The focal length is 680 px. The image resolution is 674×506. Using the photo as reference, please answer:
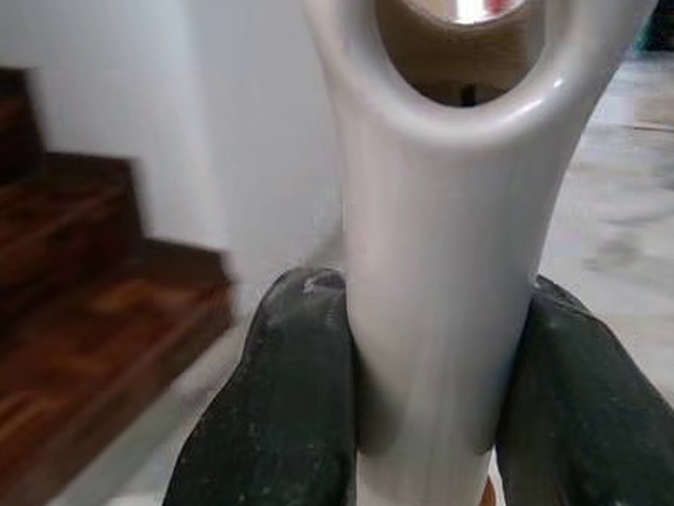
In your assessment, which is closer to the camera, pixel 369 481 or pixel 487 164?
pixel 487 164

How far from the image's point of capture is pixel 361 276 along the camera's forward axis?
73 millimetres

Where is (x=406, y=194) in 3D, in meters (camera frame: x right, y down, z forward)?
(0.006, -0.005, 0.062)

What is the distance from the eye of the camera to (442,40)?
66mm

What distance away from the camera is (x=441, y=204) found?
0.202ft

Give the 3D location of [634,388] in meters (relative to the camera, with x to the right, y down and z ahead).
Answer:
(0.030, 0.014, 0.068)

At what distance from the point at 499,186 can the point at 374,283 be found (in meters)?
0.02

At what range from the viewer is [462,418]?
0.266 feet

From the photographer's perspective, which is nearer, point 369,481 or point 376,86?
point 376,86

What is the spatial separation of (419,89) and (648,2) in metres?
0.03

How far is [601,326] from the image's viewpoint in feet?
0.29

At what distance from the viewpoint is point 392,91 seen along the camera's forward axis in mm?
58

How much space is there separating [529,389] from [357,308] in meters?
0.02

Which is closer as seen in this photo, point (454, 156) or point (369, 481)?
point (454, 156)

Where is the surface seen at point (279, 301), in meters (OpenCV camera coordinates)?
(-0.008, 0.006, 0.092)

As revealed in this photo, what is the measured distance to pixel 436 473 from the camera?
90 millimetres

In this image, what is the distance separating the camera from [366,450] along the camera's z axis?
90 millimetres

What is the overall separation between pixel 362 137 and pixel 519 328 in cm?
3.0

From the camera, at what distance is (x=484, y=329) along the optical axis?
0.07 meters
